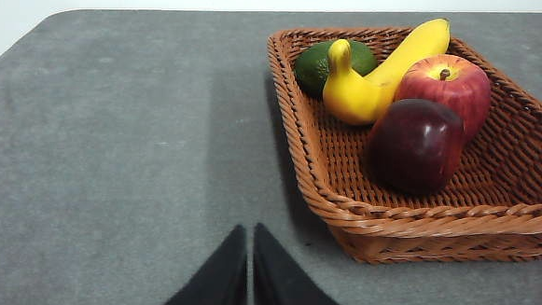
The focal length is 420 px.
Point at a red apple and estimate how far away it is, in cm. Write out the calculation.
Location: (445, 87)
Opposite edges: (412, 67), (487, 115)
Size in the image = sqrt((487 - 412)^2 + (115 - 67)^2) = 89 px
True size ≈ 6.6 cm
Depth = focal length * true size / size in the image = 420 * 6.6 / 89 = 31.1 cm
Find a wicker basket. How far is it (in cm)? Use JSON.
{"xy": [319, 177], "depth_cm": 23.3}
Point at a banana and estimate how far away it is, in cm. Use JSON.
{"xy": [379, 79], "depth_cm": 35.9}
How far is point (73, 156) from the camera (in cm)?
35.4
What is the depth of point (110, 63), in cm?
51.5
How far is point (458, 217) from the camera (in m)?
0.21
